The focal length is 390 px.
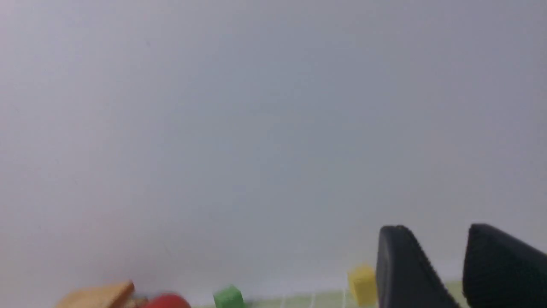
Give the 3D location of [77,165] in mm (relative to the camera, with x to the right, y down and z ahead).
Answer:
(-348, 7, 666)

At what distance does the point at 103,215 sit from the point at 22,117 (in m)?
0.21

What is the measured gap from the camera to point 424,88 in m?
0.53

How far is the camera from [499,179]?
0.54m

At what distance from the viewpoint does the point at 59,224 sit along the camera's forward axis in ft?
2.30

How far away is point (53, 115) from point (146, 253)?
27.9 centimetres

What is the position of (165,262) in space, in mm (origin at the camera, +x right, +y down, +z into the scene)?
(-202, 176, 675)

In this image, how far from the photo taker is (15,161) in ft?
2.26

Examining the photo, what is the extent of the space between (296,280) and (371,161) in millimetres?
232

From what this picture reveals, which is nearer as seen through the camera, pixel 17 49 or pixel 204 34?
pixel 204 34

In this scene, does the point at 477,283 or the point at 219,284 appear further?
the point at 219,284

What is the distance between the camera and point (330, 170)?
58.5 centimetres

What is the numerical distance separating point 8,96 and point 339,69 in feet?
1.82

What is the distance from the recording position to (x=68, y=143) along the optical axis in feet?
2.17

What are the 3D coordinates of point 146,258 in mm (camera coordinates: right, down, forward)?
(-237, 171, 681)

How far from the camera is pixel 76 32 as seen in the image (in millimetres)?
607

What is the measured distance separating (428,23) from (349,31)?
0.10 metres

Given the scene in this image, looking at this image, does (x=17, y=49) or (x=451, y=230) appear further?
(x=17, y=49)

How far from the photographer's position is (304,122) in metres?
0.58

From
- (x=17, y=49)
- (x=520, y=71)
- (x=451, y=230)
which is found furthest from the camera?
(x=17, y=49)

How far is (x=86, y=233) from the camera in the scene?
0.69 metres

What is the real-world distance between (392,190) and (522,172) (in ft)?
0.57

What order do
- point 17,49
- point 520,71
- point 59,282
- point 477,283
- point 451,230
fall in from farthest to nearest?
point 59,282 > point 17,49 > point 451,230 > point 520,71 > point 477,283
